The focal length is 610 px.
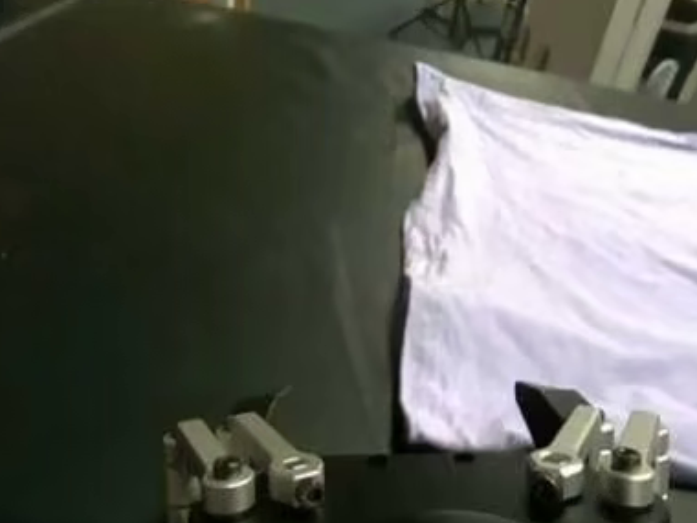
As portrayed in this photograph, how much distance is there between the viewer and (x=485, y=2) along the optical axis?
345.7 centimetres

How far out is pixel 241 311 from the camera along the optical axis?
29.6cm

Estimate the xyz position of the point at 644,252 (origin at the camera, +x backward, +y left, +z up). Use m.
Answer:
(-0.383, -0.194, 0.006)

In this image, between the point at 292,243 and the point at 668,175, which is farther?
the point at 668,175

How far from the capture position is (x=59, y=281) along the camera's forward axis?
29.5 centimetres

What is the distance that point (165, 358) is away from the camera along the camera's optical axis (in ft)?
0.875

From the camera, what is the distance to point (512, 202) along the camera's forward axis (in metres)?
0.412

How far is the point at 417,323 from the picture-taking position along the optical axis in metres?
0.300

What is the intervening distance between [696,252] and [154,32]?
0.497 metres

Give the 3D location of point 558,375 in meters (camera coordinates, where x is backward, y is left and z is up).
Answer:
(-0.288, -0.103, -0.055)

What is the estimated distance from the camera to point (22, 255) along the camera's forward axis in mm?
305

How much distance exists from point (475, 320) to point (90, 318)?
0.606ft

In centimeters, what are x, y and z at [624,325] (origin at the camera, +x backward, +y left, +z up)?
(-32.2, -15.2, -3.5)

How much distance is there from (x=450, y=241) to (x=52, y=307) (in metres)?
0.213

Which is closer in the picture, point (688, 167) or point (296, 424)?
point (296, 424)

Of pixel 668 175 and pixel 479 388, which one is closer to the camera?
pixel 479 388

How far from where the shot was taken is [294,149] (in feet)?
1.418

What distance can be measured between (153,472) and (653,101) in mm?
636

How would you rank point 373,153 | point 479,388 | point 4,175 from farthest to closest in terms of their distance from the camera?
point 373,153 > point 4,175 > point 479,388

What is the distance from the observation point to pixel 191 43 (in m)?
0.563

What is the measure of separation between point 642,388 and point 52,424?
10.35 inches

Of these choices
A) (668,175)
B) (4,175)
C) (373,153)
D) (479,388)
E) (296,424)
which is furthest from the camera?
(668,175)
